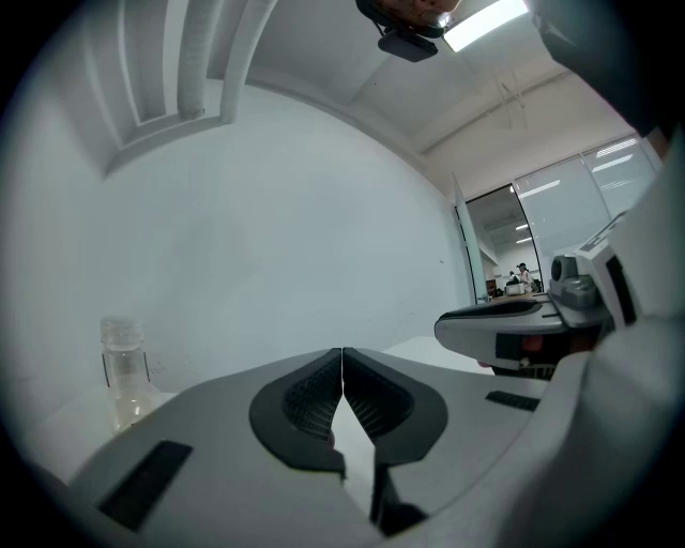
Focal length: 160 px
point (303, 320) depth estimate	61 cm.
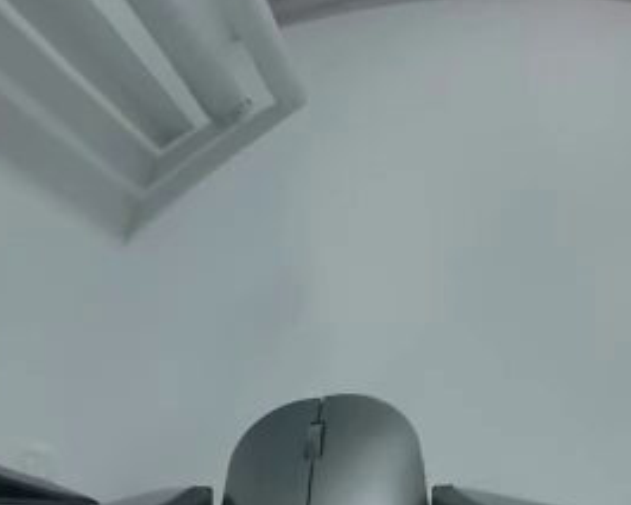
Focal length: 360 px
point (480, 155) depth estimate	74 cm.
